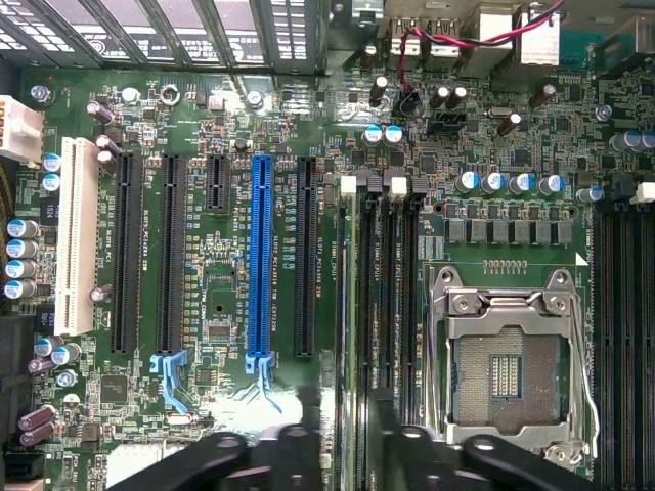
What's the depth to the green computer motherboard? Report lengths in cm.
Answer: 18.4
